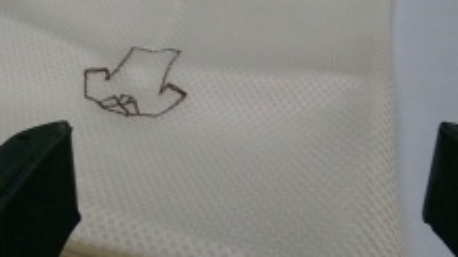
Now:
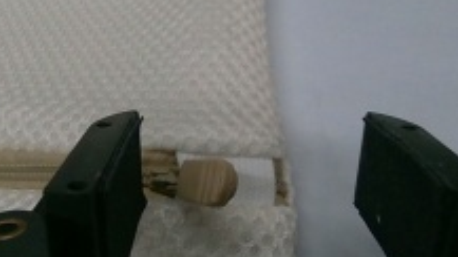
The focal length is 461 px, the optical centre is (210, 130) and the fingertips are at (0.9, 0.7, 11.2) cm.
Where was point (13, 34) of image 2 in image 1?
[203, 178]
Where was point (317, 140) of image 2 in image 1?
out of view
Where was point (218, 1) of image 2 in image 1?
[367, 188]
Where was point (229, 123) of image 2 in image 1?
out of view
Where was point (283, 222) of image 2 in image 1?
out of view
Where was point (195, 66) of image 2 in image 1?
[358, 237]
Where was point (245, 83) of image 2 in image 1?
out of view
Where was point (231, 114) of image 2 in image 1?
out of view
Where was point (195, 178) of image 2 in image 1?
out of view
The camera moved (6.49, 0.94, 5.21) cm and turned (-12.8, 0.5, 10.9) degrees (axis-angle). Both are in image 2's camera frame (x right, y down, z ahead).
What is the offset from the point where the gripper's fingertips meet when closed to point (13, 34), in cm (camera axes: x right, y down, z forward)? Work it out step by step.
Match in image 1: (203, 178)
Lens distortion: small
Without the rotation = (203, 178) rotated by (12.8, -0.5, -10.9) degrees = (198, 76)
Disparity in x = 198 − 13 = 185 px
Pixels from centre = 198 − 210 = -12 px
Depth = (focal length × move right − pixels from centre × move ahead) ÷ disparity = (461 × 6.49 − (-12) × 5.21) ÷ 185 = (2991.89 − (-62.52)) ÷ 185 = 3054.41 ÷ 185 = 16.5 cm
Right of the camera = (x − centre x) × depth ÷ focal length = (13 − 210) × 16.5 ÷ 461 = -7.1 cm
Down from the camera = (y − centre y) × depth ÷ focal length = (34 − 130) × 16.5 ÷ 461 = -3.4 cm
From the fingertips = (right, down, depth) − fingertips = (-7.1, -3.4, 16.5) − (0.9, 0.7, 11.2) = (-8.0, -4.1, 5.3) cm
Is that point where the fingertips would close? no
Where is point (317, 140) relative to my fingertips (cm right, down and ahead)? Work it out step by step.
Match in image 1: out of view, so can't triangulate
Estimated depth ≈ 13.7 cm
Right of the camera = (x − centre x) × depth ÷ focal length = (317 − 210) × 13.7 ÷ 461 = 3.2 cm
Down from the camera = (y − centre y) × depth ÷ focal length = (140 − 130) × 13.7 ÷ 461 = 0.3 cm
From the fingertips = (right, down, depth) − fingertips = (3.2, 0.3, 13.7) − (0.9, 0.7, 11.2) = (2.3, -0.4, 2.5) cm
Is that point where the fingertips would close? no
